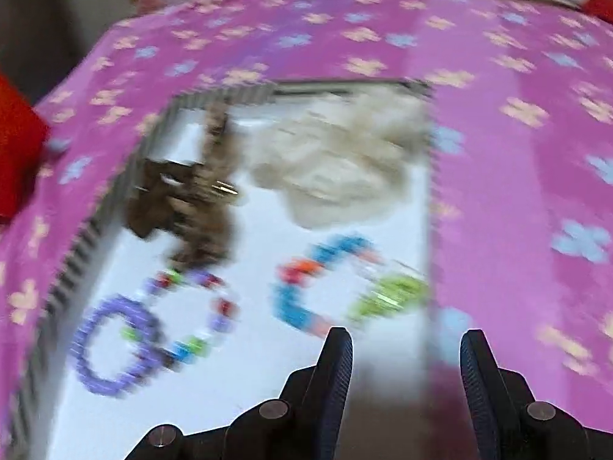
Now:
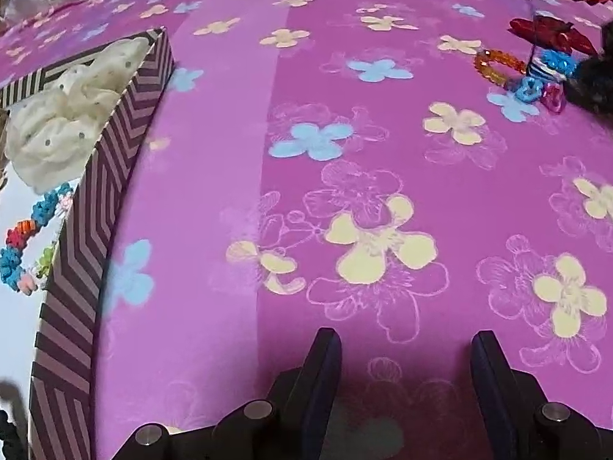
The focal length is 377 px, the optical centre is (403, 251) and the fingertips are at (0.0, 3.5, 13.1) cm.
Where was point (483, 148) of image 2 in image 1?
out of view
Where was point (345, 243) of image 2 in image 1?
out of view
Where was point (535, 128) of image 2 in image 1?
out of view
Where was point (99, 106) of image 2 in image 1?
[389, 159]
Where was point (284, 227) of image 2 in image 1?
[575, 318]
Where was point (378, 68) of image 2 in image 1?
out of view
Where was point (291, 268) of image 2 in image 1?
[585, 354]
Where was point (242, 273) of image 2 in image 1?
[551, 353]
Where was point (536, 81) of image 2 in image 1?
out of view
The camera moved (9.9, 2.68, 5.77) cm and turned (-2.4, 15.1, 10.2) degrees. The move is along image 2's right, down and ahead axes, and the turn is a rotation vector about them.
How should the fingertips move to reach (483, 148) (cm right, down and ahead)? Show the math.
Match in image 1: out of view, so can't triangulate
Estimated depth ≈ 20.4 cm
Right of the camera ≈ 4.5 cm
Down from the camera ≈ -5.8 cm
From the fingertips = (right, down, depth) − fingertips = (4.5, -5.8, 20.4) − (0.0, 3.5, 13.1) = (4.5, -9.3, 7.3) cm
Between the fingers? no
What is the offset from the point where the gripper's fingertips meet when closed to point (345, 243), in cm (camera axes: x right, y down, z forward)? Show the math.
Match in image 1: out of view, so can't triangulate
Estimated depth ≈ 15.5 cm
Right of the camera = (x − centre x) × depth ÷ focal length = (345 − 403) × 15.5 ÷ 377 = -2.4 cm
Down from the camera = (y − centre y) × depth ÷ focal length = (243 − 251) × 15.5 ÷ 377 = -0.3 cm
From the fingertips = (right, down, depth) − fingertips = (-2.4, -0.3, 15.5) − (0.0, 3.5, 13.1) = (-2.4, -3.8, 2.4) cm
Between the fingers? no
